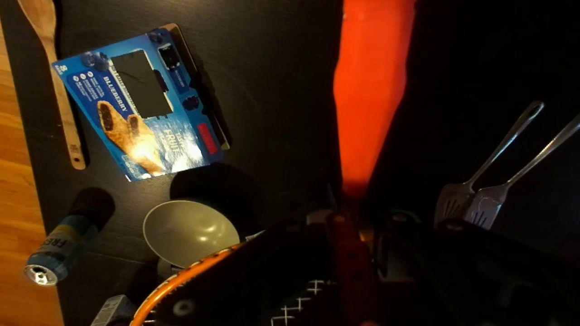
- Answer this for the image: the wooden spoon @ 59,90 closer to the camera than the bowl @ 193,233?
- Yep.
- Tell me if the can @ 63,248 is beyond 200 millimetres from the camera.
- Yep.
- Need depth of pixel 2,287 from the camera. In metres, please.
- About 2.106 metres.
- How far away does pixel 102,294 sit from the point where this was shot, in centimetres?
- About 78.8 centimetres.
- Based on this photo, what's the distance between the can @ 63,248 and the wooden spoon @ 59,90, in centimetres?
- About 27.1 centimetres.
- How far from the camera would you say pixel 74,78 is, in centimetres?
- About 44.4 centimetres.
